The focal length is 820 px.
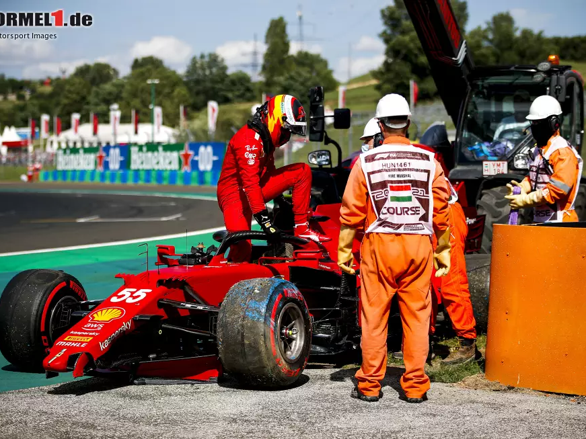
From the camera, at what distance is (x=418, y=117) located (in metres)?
32.0

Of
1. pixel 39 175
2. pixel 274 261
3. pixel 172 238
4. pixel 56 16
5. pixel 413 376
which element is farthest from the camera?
pixel 39 175

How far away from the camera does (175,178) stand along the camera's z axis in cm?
4193

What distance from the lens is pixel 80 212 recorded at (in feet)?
77.2

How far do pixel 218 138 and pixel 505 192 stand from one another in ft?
141

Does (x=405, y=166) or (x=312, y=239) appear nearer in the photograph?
(x=405, y=166)

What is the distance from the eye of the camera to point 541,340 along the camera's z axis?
543 cm

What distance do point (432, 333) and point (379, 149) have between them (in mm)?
1721

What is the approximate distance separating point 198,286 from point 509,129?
6.36m

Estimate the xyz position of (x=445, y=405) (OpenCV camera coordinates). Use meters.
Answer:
(0.95, 1.16, 5.12)

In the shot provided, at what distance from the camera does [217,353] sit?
5849mm

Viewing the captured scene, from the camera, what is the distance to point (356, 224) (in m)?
5.37

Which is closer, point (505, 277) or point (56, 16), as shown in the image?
point (505, 277)

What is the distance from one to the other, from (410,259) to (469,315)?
60.8 inches

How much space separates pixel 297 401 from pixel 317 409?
0.76 ft

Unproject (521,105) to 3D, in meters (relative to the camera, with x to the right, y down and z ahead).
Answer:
(3.02, -1.51, 10.86)

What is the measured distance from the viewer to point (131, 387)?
565 centimetres

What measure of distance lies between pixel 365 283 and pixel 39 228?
571 inches

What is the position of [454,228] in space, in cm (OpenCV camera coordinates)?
(129, 7, 656)

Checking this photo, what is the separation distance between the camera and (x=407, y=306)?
526 centimetres

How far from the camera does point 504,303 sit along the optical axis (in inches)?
222

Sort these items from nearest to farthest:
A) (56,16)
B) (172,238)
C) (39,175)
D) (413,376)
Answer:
1. (413,376)
2. (172,238)
3. (56,16)
4. (39,175)

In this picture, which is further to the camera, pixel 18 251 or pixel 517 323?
pixel 18 251
